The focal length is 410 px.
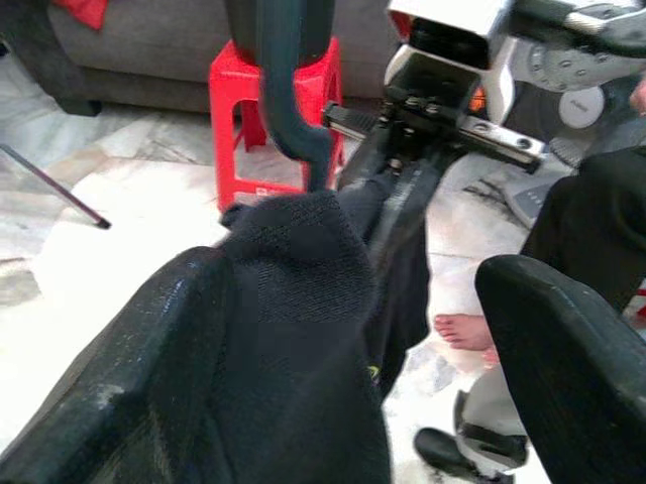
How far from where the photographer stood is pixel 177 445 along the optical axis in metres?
0.064

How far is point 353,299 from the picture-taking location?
0.108m

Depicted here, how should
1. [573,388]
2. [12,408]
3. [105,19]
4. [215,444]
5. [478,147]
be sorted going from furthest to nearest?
[105,19] → [12,408] → [478,147] → [215,444] → [573,388]

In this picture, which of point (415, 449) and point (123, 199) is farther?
point (123, 199)

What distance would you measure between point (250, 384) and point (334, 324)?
2.6cm

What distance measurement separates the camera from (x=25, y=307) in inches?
37.28

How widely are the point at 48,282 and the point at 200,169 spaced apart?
19.68 inches

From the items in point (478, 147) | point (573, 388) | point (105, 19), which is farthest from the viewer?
point (105, 19)

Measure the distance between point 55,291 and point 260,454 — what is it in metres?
1.083

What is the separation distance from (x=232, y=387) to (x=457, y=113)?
0.142 m

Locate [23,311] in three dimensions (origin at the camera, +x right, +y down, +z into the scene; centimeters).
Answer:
(-71.0, 16.6, 94.1)

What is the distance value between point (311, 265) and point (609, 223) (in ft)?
2.278

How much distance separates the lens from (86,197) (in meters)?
1.140

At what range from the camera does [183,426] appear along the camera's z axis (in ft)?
0.215

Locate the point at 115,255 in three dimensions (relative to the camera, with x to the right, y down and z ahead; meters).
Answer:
(-0.541, 0.040, 1.030)

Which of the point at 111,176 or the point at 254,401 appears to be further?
the point at 111,176

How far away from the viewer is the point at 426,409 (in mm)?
856

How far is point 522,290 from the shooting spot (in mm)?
82

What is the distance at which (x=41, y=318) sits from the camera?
93.3cm

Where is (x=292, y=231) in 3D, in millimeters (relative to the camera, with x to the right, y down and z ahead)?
(-9, -2, 105)

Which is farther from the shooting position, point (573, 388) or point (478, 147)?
point (478, 147)

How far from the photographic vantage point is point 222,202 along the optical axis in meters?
1.119

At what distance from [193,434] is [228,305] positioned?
0.086ft
